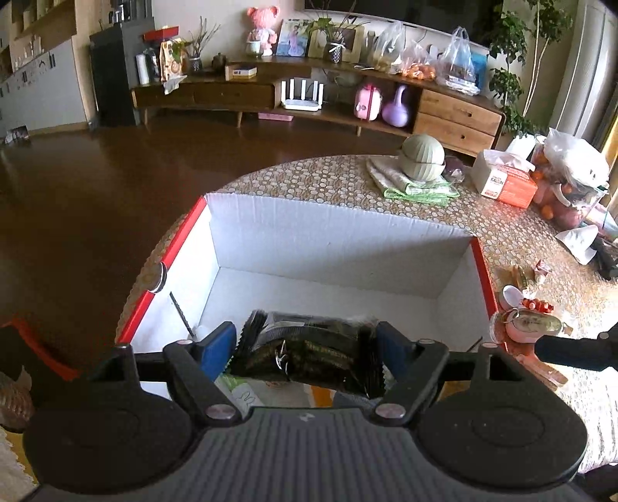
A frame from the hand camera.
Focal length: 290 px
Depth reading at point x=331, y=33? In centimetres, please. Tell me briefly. 137.5 cm, roughly.
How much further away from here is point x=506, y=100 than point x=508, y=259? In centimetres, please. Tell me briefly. About 85.6 cm further away.
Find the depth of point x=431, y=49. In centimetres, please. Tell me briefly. It's 133.5 cm away.
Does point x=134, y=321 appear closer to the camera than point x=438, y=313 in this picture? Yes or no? yes
